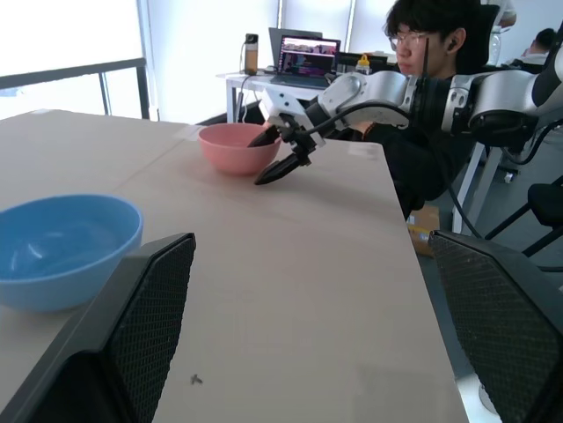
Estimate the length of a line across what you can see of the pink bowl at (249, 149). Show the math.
Real size ≈ 11.4 cm
Endpoints: (202, 149), (278, 149)
Apparent size = 278 - 202 = 76 px
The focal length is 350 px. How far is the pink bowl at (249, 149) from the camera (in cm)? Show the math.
Distance = focal length × real size / apparent size = 350 × 11.4 / 76 = 52.5 cm
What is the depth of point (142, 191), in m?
0.48
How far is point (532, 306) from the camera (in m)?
0.06
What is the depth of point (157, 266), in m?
0.08
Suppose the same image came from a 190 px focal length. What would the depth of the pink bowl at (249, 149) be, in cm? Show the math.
Distance = focal length × real size / apparent size = 190 × 11.4 / 76 = 28.5 cm
